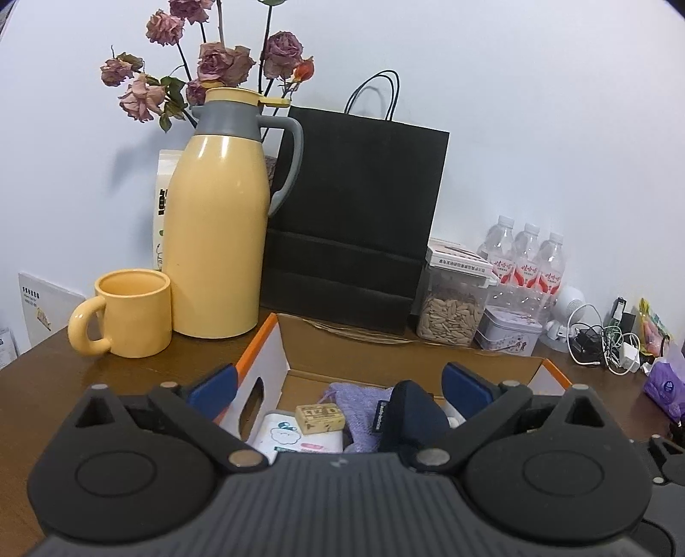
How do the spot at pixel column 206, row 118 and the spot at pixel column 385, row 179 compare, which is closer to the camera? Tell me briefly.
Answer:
The spot at pixel column 206, row 118, it seems.
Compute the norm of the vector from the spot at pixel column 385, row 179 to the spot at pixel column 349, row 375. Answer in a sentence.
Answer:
It's about 28.3 cm.
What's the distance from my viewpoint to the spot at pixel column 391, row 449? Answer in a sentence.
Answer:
It's 17.5 cm away.
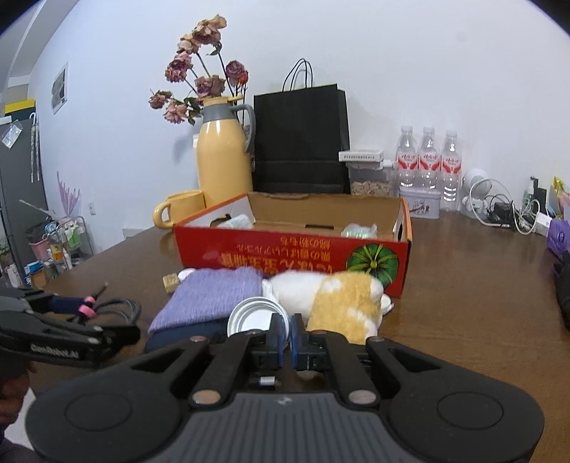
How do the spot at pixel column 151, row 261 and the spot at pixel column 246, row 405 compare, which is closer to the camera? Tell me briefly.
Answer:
The spot at pixel column 246, row 405, it seems.
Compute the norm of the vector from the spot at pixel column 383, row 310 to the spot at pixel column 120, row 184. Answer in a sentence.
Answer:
It's about 139.9 cm.
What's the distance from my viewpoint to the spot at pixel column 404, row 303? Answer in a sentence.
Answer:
It's 27.2 cm away.
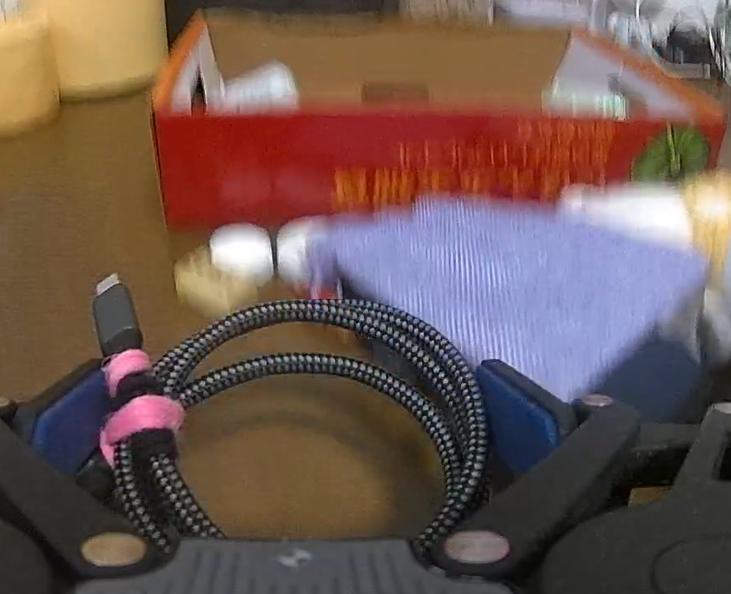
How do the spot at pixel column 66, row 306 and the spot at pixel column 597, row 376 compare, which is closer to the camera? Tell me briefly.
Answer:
The spot at pixel column 597, row 376, it seems.
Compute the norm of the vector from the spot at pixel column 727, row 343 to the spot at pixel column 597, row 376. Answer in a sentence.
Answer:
It's about 8.5 cm.
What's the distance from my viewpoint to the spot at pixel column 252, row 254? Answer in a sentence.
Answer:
It's 28.0 cm away.
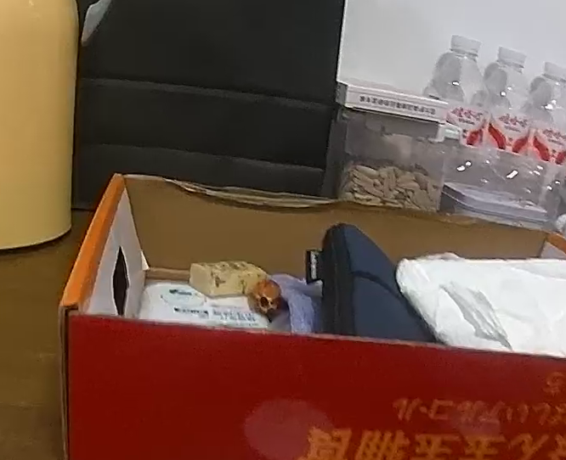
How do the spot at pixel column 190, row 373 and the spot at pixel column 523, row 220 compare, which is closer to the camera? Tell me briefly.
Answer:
The spot at pixel column 190, row 373, it seems.
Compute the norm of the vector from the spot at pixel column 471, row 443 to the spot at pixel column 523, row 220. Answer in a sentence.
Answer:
It's about 44.2 cm.
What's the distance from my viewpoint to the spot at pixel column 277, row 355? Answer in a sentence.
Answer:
It's 20.5 cm away.
